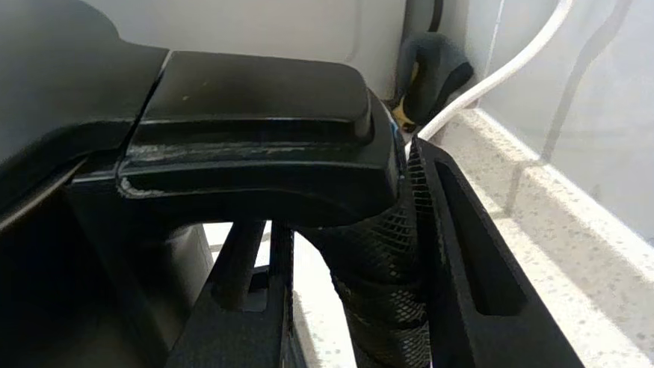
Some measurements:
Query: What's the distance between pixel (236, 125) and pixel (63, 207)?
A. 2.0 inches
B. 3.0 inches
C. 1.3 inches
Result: C
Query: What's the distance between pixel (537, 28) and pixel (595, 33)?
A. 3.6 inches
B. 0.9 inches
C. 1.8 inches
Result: C
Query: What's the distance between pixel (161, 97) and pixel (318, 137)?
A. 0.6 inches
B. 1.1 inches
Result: B
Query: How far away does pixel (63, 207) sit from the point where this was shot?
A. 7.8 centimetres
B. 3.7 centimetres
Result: A
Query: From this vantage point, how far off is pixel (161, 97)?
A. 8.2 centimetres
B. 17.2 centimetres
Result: A
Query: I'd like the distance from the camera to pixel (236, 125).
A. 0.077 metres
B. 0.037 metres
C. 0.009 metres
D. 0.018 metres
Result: A
